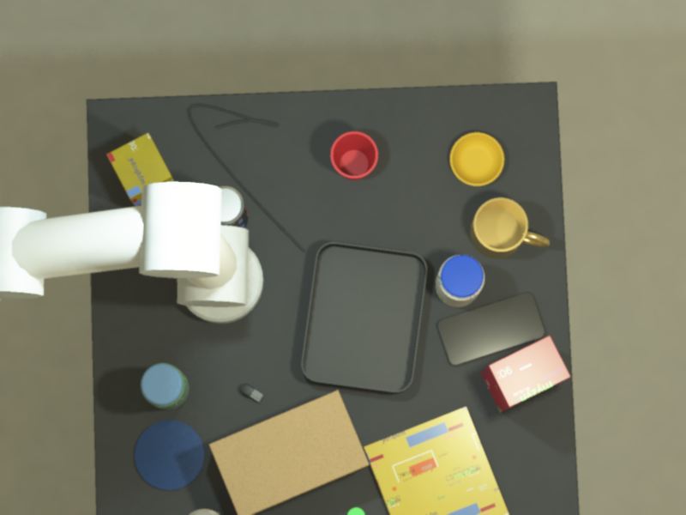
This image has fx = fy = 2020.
Q: Work out how far the jar at 165,386 is from the camera's viewpoint. Tell me briefly.
A: About 2.75 metres.
Q: Tell me how far into the scene point 303,248 sits, measured from the camera. Tell me briefly.
A: Approximately 2.87 metres.
Q: camera to point 382,373 distance pls
Tell me briefly.
A: The camera is 2.85 metres from point 382,373.
Q: Checking: how far is the cup at 354,155 from my camera right now? Tell me briefly.
A: 2.89 metres or so.
